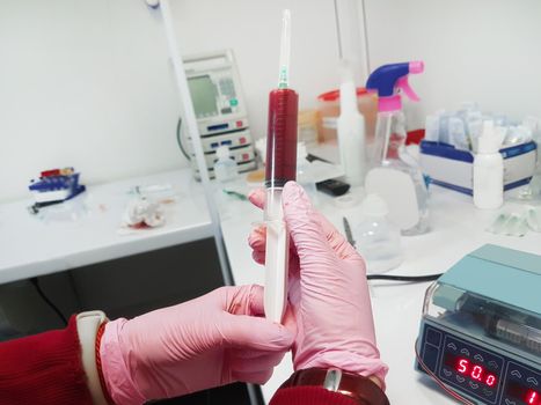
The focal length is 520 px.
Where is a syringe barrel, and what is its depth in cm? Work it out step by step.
Location: (282, 138)
Edge pixels: (278, 186), (284, 89)
Span in the image = √((284 − 278)² + (186 − 89)²) = 97 px
Physical span ≈ 7.6 cm
Distance from the camera = focal length × physical span ÷ span in the image = 520 × 7.6 ÷ 97 = 40.7 cm
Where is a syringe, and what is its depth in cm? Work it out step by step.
Location: (278, 178)
Edge pixels: (273, 319), (285, 12)
Span in the image = √((285 − 273)² + (319 − 12)²) = 307 px
Physical span ≈ 24.0 cm
Distance from the camera = focal length × physical span ÷ span in the image = 520 × 24.0 ÷ 307 = 40.7 cm
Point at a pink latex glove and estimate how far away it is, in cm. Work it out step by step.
Location: (323, 291)
Edge pixels: (286, 184), (360, 374)
Span in the image = √((360 − 286)² + (374 − 184)²) = 204 px
Physical span ≈ 15.0 cm
Distance from the camera = focal length × physical span ÷ span in the image = 520 × 15.0 ÷ 204 = 38.2 cm
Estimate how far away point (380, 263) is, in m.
0.512
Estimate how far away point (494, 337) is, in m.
0.353
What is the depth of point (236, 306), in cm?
43.7
